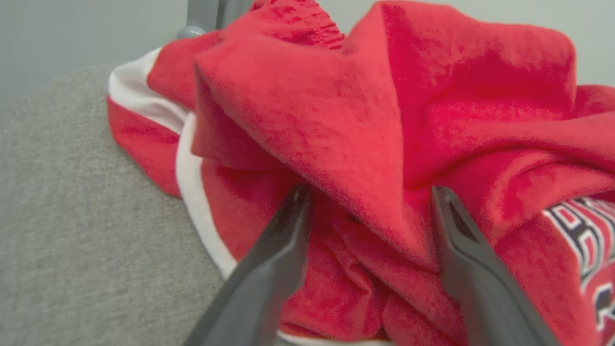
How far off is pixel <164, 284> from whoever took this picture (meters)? 0.115 meters.
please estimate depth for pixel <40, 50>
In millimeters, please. 470 millimeters.
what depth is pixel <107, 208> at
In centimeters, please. 13.5 centimeters.
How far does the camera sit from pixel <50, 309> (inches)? 4.2 inches.
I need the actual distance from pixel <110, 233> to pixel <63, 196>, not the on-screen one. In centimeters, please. 2.4 centimeters.
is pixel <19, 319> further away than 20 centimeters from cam Nope.
